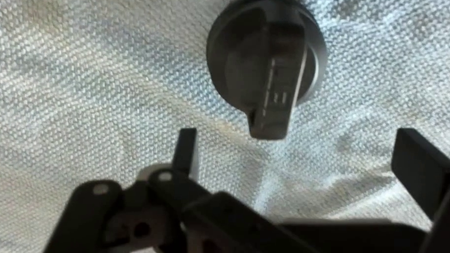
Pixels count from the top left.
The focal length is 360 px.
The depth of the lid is 20 centimetres.
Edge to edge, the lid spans 7 centimetres.
